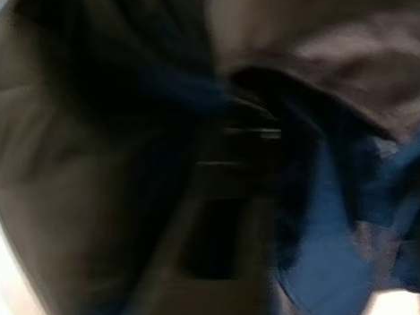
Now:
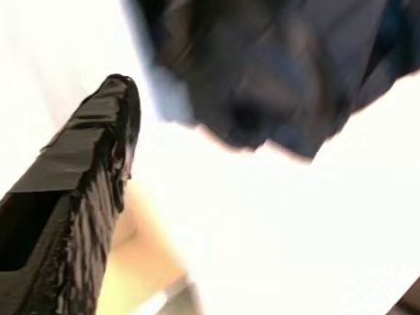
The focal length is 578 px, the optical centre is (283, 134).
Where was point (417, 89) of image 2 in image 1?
out of view
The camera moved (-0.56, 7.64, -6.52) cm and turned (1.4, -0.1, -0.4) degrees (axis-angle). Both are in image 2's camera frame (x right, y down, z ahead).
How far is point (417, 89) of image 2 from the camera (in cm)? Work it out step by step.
Match in image 1: out of view, so can't triangulate
Depth ≈ 46.4 cm
